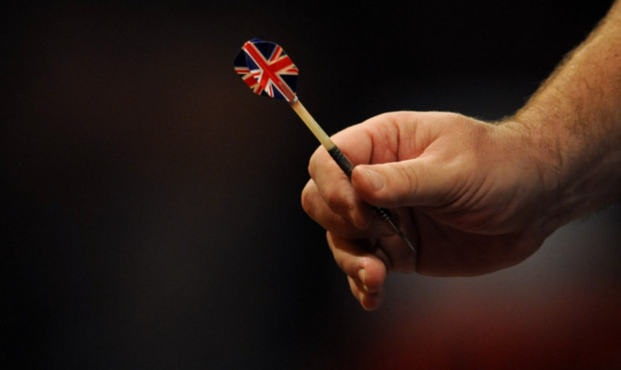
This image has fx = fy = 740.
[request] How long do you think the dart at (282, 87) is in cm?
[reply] 14.2 cm
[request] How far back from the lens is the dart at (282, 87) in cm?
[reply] 39.3 cm
